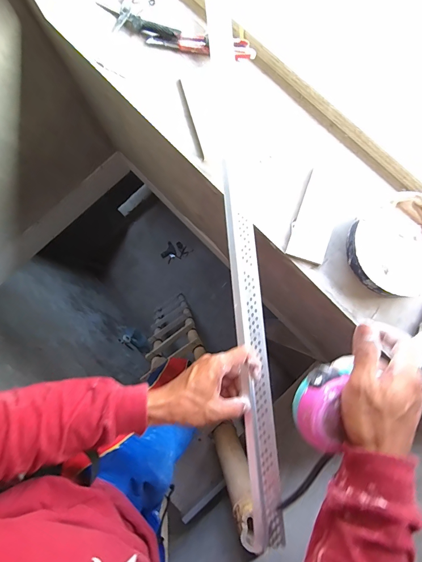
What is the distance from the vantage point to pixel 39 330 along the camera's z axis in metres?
1.815

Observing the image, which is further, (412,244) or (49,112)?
(49,112)

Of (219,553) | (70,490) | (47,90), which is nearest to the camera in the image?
(70,490)

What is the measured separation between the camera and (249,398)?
0.421 meters

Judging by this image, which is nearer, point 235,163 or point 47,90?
point 235,163

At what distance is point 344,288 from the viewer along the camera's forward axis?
1.607ft

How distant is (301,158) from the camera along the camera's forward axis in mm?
523

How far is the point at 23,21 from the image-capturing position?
2.008ft

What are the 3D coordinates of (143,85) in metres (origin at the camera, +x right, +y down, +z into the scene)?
(-0.115, -0.332, 0.542)

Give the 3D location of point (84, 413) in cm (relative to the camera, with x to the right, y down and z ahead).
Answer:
(-13.6, 14.2, 34.4)

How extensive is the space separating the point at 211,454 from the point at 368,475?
0.706 metres

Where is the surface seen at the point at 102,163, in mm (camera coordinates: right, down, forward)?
(-377, -409, 1113)

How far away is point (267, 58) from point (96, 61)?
17.54 inches

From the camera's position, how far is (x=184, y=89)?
53.3cm

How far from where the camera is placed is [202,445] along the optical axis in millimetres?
893

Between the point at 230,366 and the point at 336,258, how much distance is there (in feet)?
0.800

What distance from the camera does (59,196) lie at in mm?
1092

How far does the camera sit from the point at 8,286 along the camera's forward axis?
1768 millimetres

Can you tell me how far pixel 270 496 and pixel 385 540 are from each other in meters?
0.195

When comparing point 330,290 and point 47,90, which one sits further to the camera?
point 47,90

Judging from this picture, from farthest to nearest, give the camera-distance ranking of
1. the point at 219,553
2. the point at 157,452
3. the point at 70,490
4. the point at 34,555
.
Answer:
the point at 219,553
the point at 157,452
the point at 70,490
the point at 34,555

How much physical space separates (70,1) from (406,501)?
2.725 ft

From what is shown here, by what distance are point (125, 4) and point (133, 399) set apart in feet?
2.149
